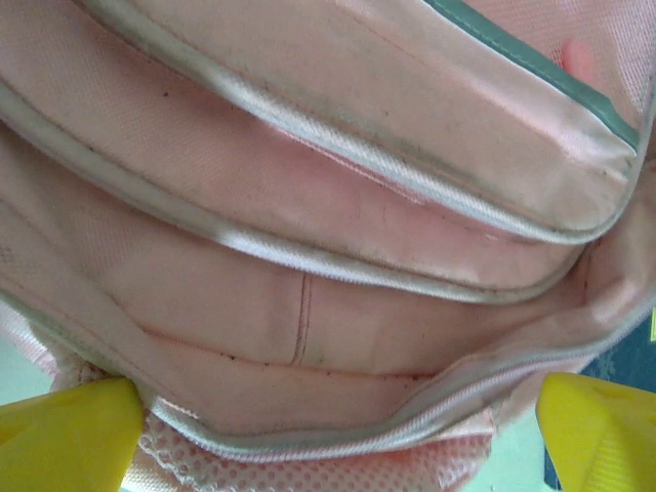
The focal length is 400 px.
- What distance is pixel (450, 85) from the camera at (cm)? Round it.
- ~12 cm
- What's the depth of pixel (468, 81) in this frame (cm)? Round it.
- ~12 cm
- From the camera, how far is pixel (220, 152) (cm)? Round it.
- ~10 cm
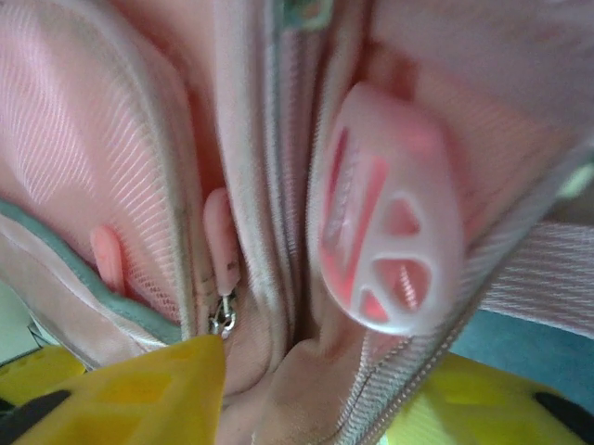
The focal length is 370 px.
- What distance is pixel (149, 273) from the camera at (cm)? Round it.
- ~12 cm
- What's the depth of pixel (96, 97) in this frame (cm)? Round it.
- ~10 cm
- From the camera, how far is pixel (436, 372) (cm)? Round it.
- ~7 cm
